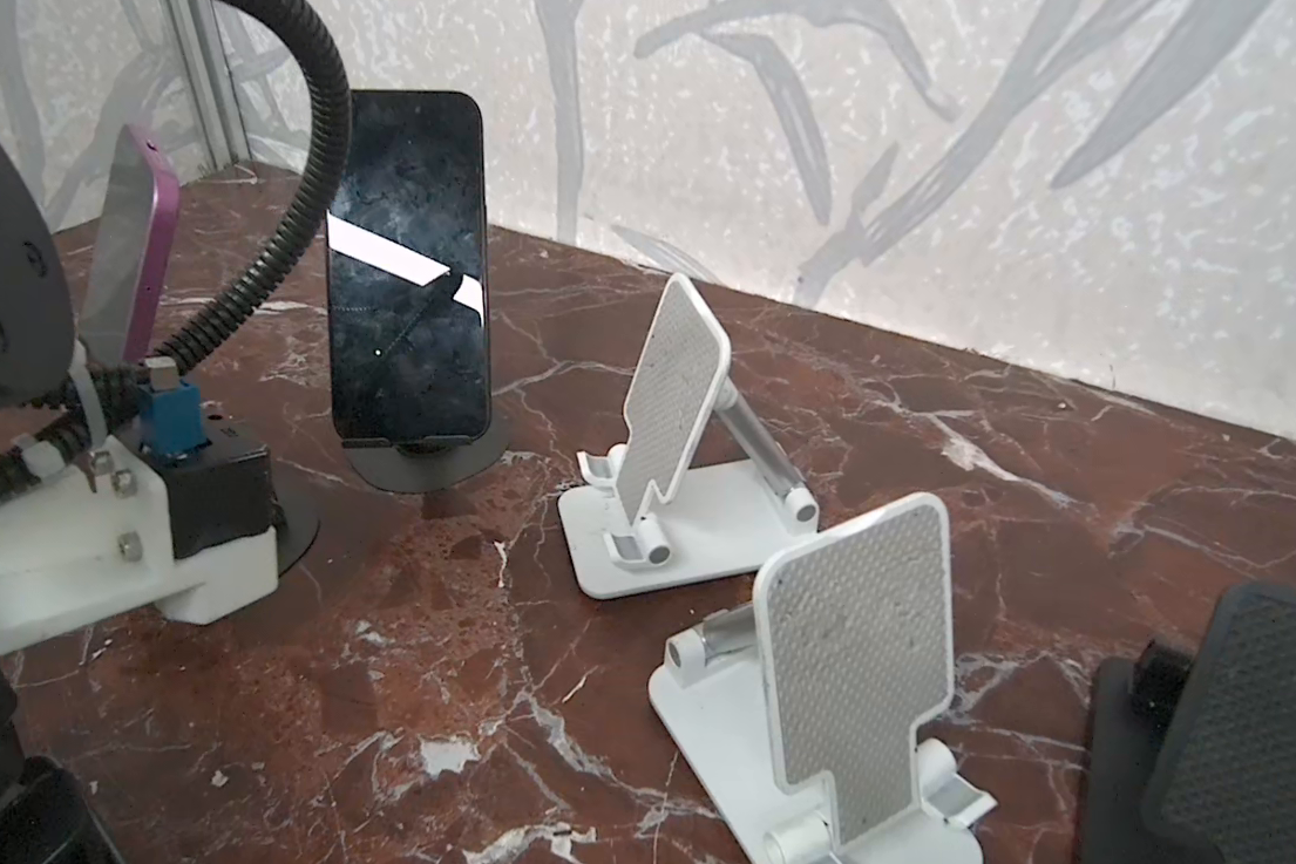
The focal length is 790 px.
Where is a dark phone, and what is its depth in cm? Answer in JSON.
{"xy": [411, 367], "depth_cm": 36.0}
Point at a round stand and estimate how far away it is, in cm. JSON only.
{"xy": [402, 470], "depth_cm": 40.1}
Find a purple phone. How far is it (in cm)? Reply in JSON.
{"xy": [144, 186], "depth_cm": 26.4}
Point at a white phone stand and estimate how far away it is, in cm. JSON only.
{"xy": [794, 694], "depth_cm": 20.9}
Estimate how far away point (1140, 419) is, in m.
0.436
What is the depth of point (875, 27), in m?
0.468
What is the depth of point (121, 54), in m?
0.695
